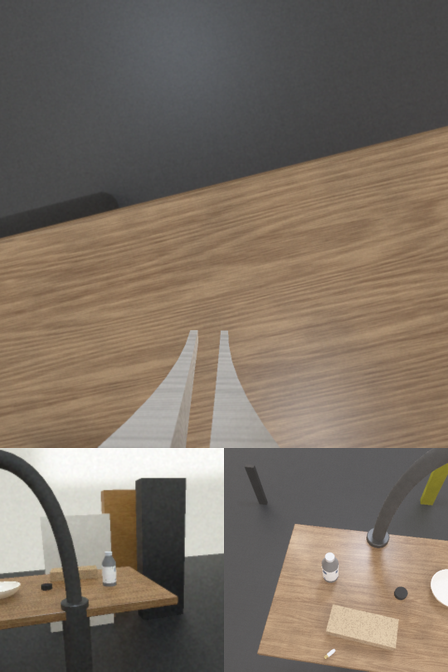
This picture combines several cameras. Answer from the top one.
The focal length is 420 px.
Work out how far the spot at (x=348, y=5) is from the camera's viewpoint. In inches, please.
40.5 inches
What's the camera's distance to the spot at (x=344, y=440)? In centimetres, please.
26.7 centimetres
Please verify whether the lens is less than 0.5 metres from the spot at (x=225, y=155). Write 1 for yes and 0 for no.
0
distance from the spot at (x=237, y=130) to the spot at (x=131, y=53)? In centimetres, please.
33.4 centimetres
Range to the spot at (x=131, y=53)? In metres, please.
1.072 metres
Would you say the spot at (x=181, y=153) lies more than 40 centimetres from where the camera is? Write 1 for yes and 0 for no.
1
